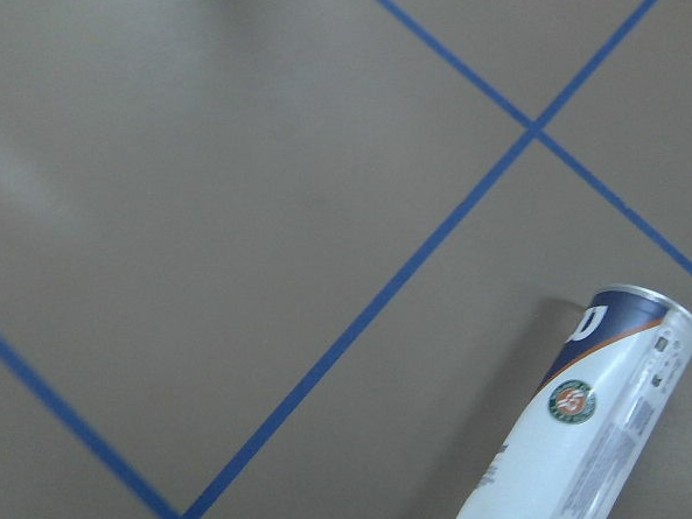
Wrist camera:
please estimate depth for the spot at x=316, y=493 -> about 13.7 in
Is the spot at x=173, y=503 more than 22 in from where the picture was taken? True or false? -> false
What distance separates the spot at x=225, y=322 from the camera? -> about 14.6 in
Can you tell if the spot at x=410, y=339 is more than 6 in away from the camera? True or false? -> true
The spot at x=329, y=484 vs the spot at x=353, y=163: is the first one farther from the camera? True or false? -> false
